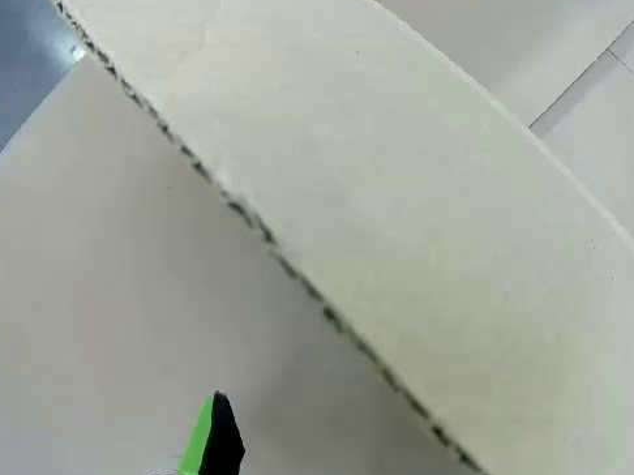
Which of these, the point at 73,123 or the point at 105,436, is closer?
the point at 105,436

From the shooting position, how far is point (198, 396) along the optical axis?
259mm

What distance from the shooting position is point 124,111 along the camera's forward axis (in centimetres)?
29.9

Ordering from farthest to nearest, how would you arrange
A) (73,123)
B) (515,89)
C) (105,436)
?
(73,123)
(105,436)
(515,89)

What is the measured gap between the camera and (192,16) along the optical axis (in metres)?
0.132

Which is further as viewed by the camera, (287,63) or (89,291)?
(89,291)

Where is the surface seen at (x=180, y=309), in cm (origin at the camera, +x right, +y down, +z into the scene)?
(-8.0, 4.3, 26.9)

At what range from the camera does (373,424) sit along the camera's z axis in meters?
0.237

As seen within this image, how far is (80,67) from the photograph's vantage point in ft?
1.036

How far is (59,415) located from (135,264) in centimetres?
12.6

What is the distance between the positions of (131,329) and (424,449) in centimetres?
18.7

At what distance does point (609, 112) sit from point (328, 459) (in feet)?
0.826

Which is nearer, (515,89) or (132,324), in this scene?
(515,89)

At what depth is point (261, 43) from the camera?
0.430 feet

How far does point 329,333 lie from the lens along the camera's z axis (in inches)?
9.76

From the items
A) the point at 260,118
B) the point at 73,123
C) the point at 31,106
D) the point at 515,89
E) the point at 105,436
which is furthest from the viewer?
the point at 31,106

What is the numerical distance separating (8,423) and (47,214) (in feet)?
0.545

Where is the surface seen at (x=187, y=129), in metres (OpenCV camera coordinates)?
(-0.033, -0.027, 0.115)

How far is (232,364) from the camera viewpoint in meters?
0.257

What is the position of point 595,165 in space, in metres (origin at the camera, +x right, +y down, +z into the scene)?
(0.153, -0.040, 0.226)

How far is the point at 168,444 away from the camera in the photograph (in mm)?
260

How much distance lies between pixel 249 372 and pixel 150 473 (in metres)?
0.099

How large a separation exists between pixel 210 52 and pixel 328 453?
20.8 centimetres
